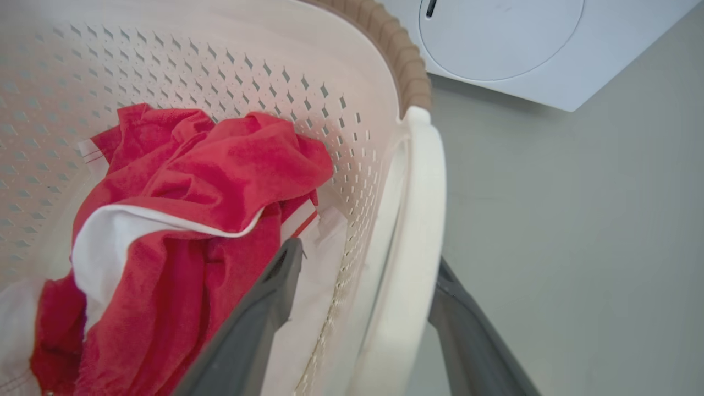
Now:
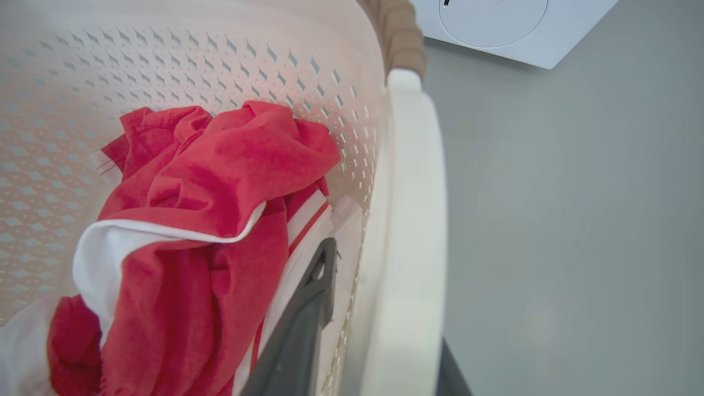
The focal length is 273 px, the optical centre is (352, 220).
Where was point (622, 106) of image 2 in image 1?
out of view
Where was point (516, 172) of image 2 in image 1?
out of view
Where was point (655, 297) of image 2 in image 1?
out of view
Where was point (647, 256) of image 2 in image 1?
out of view
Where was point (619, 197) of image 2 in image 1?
out of view
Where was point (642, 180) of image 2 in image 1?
out of view
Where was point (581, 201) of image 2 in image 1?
out of view
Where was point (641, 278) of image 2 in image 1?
out of view
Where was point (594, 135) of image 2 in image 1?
out of view
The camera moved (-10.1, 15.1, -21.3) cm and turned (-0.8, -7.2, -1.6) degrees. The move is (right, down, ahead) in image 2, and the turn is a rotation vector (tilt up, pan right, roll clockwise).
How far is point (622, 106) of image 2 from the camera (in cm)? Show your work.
In image 1: out of view, so can't triangulate
Estimated depth ≈ 26.6 cm
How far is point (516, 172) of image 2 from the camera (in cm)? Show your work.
In image 1: out of view, so can't triangulate
Estimated depth ≈ 25.6 cm
